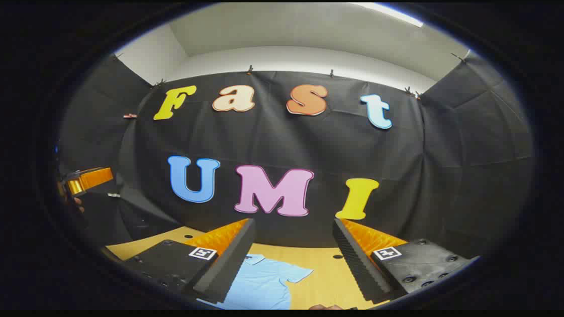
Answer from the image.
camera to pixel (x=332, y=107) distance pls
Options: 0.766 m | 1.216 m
0.766 m
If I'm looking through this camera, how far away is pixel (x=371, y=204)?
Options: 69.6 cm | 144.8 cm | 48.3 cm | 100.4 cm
69.6 cm
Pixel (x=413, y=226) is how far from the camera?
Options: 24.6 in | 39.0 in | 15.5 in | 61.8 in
24.6 in
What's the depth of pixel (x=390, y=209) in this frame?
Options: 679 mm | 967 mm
679 mm
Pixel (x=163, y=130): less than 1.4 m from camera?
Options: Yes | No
Yes
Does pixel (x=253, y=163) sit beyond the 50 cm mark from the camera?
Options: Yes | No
Yes
